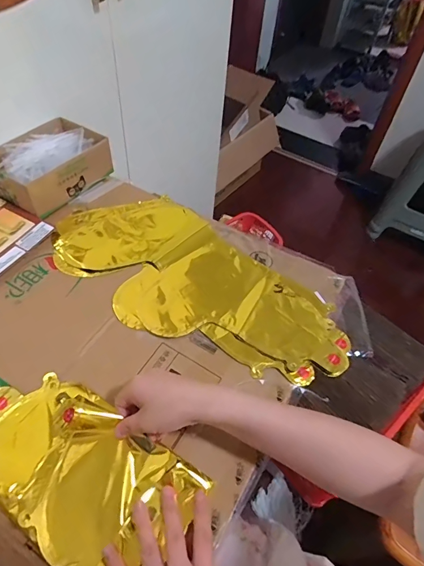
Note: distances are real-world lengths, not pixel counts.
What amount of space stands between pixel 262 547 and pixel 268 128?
1.882 meters

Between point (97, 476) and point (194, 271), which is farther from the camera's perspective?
point (194, 271)

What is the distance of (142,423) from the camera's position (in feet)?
1.215

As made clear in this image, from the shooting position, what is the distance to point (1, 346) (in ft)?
1.510

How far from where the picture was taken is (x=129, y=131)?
162.3 centimetres

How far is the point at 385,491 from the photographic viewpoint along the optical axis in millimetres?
349

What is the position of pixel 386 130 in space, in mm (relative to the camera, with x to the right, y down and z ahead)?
(824, -723, 1800)

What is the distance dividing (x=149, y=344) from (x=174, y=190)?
1.366m

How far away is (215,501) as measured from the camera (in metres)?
0.375

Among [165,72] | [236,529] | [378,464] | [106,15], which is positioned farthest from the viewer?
[165,72]

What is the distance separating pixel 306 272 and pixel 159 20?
45.51 inches

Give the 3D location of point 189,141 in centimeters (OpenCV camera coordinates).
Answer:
(-9.1, -57.2, 151.3)

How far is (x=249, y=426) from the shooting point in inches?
13.98

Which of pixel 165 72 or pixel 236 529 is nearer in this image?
pixel 236 529

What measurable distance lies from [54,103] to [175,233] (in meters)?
0.380

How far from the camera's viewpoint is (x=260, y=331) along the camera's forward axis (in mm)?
502

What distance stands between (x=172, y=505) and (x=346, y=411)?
450mm

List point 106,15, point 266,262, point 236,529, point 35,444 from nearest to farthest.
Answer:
point 35,444 → point 236,529 → point 266,262 → point 106,15

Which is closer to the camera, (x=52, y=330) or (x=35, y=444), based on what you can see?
(x=35, y=444)

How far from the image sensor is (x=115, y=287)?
52.9 cm

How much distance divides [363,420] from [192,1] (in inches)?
49.08

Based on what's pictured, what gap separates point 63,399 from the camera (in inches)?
15.82

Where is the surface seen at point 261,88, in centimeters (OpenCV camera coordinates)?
(23.3, -91.3, 176.6)
